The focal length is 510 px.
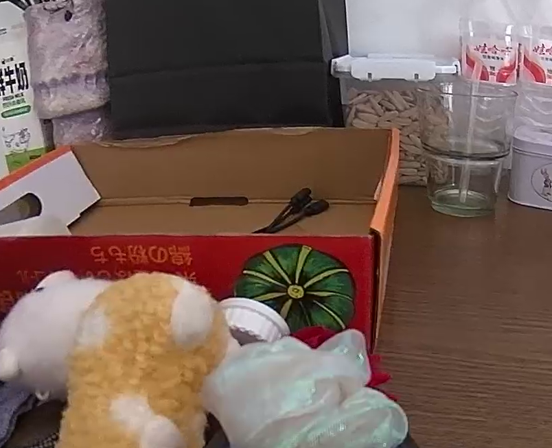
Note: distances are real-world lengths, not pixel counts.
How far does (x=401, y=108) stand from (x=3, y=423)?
41.3 cm

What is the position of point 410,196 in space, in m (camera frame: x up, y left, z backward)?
(0.028, -0.125, -0.467)

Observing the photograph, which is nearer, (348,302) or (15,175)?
(348,302)

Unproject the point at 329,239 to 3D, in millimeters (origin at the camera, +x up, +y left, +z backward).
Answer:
(-7, -24, -225)

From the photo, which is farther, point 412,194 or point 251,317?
point 412,194

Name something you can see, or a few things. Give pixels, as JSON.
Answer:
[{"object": "glass", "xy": [465, 168]}]

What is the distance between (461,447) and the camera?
0.622 ft

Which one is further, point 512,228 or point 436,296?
point 512,228

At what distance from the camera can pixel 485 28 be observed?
18.28 inches

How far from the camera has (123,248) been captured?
0.828 feet

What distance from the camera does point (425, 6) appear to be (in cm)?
52.1

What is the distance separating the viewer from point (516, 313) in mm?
277

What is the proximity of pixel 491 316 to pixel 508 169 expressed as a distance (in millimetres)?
221

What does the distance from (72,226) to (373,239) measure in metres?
0.349

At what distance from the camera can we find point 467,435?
0.641ft

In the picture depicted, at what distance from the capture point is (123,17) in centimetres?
52.4

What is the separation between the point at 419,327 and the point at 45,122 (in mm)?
586

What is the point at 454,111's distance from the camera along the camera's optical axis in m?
0.433
